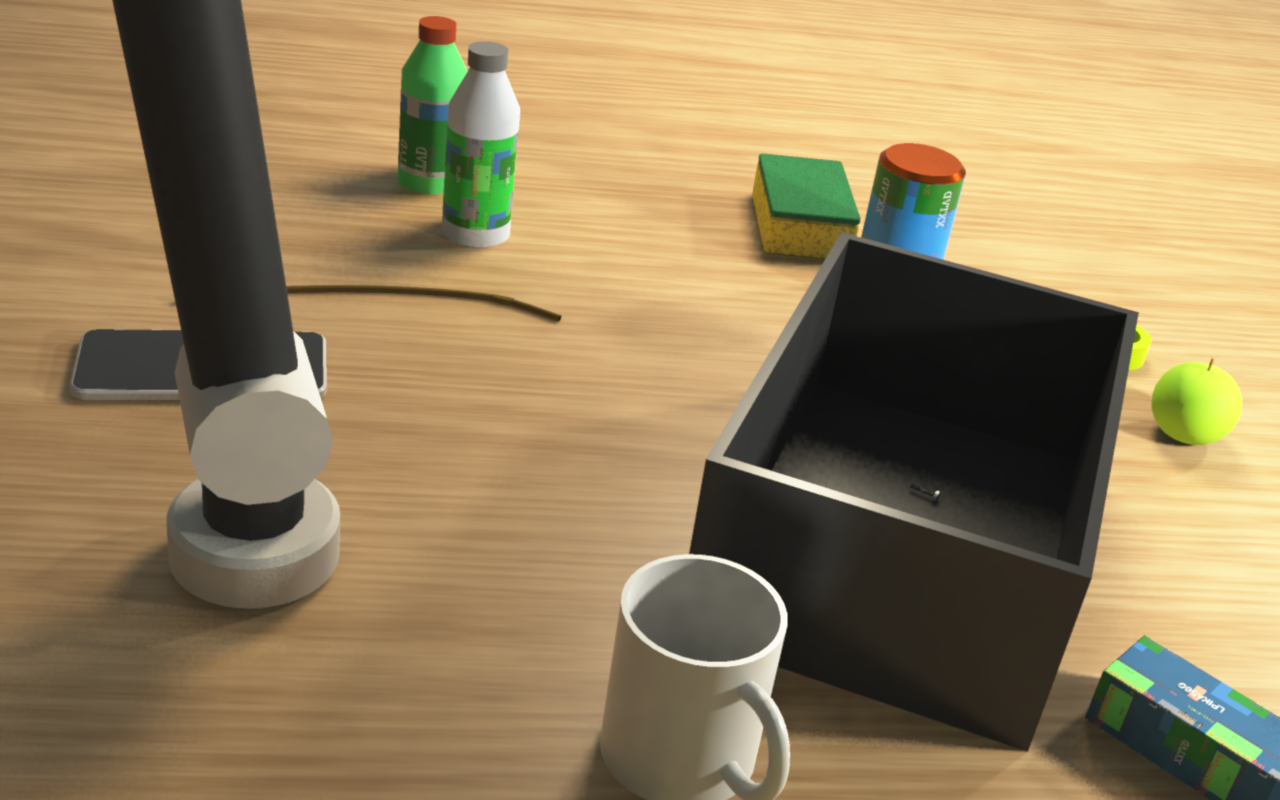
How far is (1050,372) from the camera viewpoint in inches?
40.27

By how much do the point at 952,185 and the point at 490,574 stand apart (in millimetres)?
482

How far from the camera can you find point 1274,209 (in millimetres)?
1464

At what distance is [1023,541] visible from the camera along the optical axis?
963 millimetres

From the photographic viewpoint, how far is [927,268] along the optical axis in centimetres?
101.7

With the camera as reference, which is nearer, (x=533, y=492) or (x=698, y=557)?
(x=698, y=557)

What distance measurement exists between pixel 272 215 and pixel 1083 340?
54.1 cm

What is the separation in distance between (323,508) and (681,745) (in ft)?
0.84

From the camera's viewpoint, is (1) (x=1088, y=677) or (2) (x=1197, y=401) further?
(2) (x=1197, y=401)

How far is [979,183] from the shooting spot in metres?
1.43

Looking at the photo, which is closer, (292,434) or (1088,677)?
(292,434)

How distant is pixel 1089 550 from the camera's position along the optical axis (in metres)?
0.77

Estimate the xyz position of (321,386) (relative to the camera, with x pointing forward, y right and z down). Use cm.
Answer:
(100.2, -20.9, -0.9)

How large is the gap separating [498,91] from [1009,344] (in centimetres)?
42.2

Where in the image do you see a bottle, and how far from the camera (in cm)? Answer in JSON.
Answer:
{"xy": [481, 151], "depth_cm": 116.1}

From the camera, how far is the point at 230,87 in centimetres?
68.5

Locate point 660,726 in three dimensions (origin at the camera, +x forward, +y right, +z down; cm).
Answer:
(72.4, 1.0, 15.5)

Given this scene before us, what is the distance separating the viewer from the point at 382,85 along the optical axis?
4.762 feet
